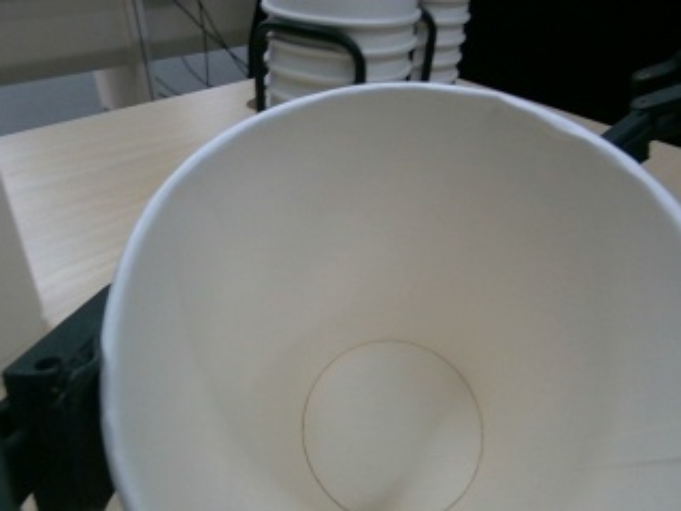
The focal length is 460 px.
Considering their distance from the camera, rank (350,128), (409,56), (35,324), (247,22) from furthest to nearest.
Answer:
(247,22) > (409,56) > (35,324) > (350,128)

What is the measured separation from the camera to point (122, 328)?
0.064 metres

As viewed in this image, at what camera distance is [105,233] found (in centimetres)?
30.3

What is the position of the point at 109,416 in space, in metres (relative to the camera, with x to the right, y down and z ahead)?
(-0.029, 0.020, 0.058)

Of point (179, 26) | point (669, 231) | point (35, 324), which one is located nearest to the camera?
point (669, 231)

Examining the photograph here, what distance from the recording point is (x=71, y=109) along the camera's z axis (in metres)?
2.100

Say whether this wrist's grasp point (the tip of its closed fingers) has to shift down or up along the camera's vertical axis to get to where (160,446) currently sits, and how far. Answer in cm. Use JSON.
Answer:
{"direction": "down", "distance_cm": 2.0}

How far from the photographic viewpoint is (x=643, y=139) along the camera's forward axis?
0.202m

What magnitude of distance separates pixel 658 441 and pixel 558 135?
48 millimetres

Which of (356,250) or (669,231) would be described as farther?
(356,250)

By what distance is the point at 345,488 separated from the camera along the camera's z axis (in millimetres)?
119

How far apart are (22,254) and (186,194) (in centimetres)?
18.2

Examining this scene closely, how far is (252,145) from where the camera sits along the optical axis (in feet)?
0.265

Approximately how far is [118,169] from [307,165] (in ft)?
1.105

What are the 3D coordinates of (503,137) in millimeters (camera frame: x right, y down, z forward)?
(29, -21, 84)

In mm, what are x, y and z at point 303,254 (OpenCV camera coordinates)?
(-8, 0, 98)

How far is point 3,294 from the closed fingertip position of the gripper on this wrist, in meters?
0.176

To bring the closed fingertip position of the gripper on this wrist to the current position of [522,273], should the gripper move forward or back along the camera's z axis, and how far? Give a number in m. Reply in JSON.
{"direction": "back", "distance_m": 0.021}

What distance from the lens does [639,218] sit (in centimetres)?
7.0

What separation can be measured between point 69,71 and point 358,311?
1799mm

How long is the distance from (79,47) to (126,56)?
0.156 meters

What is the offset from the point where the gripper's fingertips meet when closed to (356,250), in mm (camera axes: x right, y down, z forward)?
(-4, -9, -10)

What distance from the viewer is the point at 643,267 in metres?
0.070

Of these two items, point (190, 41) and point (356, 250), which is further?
point (190, 41)

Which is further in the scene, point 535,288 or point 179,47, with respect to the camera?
point 179,47

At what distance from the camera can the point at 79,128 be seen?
43.2 centimetres

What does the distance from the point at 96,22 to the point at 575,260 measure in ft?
6.044
